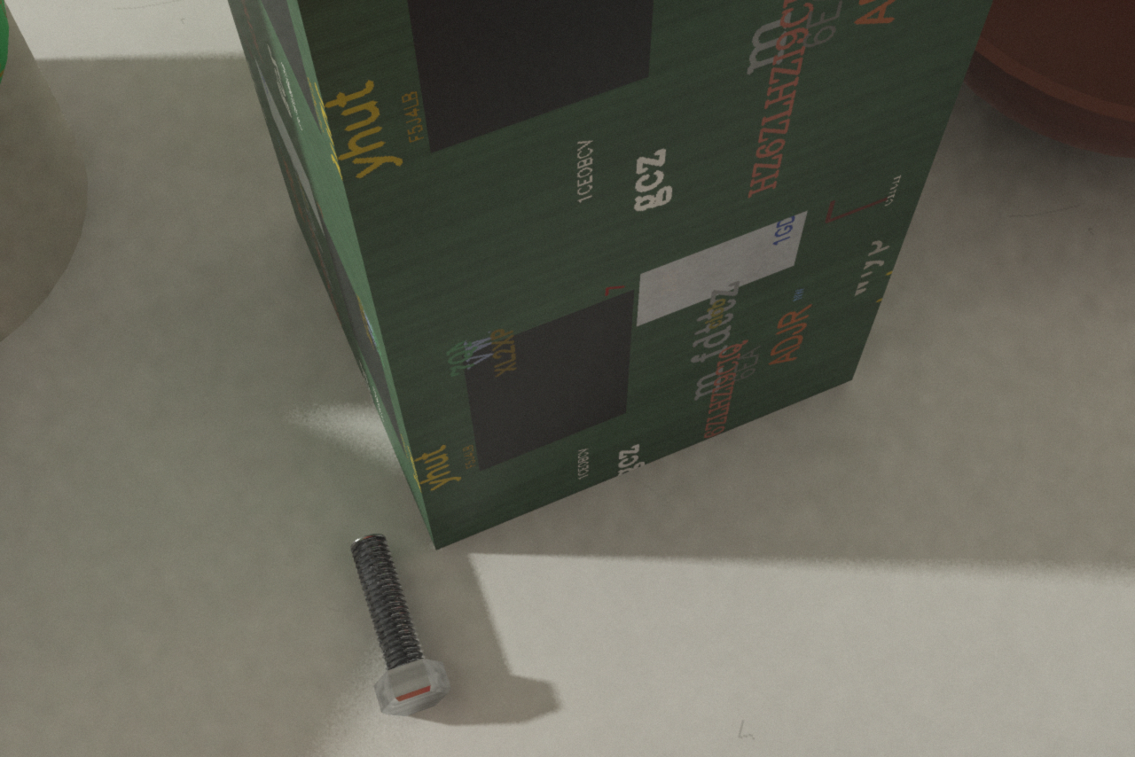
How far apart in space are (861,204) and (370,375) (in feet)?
0.258

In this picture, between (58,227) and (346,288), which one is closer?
(346,288)

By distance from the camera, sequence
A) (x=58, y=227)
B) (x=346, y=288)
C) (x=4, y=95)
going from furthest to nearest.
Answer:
(x=58, y=227) > (x=4, y=95) > (x=346, y=288)

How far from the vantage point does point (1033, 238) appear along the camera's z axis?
245mm

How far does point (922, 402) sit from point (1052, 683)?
50mm

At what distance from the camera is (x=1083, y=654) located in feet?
0.683

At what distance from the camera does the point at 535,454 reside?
20.2cm

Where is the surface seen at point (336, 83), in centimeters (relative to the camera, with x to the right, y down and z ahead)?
(-2.0, -2.6, 11.9)

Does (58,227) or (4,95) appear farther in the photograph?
(58,227)

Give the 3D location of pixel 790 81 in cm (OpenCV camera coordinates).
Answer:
(2.4, -3.3, 14.9)

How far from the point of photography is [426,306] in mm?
156

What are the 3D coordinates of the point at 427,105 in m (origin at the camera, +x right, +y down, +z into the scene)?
(-0.013, -0.026, 0.127)

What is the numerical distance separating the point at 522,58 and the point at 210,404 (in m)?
0.122

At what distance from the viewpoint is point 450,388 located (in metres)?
0.174

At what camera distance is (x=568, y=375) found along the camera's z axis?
0.607 feet

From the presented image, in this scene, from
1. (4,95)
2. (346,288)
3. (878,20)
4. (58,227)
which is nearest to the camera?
(878,20)

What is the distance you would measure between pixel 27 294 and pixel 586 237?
0.124m

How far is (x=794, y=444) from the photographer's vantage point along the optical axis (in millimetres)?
226

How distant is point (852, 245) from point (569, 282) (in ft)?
0.153

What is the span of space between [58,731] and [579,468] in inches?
3.46

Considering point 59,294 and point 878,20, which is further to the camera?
point 59,294

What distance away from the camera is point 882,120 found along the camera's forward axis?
0.164 meters

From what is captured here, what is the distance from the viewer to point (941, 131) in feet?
0.564
